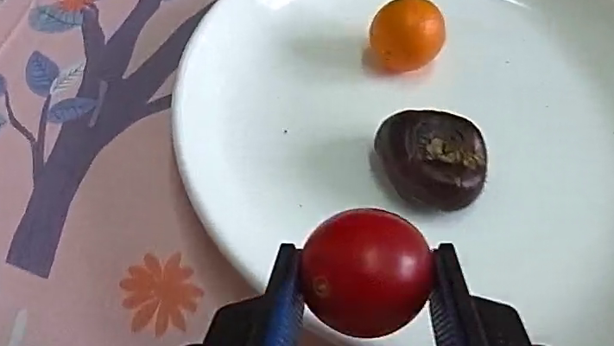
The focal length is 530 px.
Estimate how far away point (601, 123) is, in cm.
25.5
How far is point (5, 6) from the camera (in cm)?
28.0
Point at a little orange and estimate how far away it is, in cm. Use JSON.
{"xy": [408, 33], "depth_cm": 24.6}
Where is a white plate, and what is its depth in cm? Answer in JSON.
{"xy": [589, 253], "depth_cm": 20.6}
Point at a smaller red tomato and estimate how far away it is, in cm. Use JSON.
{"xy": [366, 272], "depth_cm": 10.4}
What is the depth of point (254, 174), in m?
0.211
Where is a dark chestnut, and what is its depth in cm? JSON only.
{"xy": [431, 160], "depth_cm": 20.2}
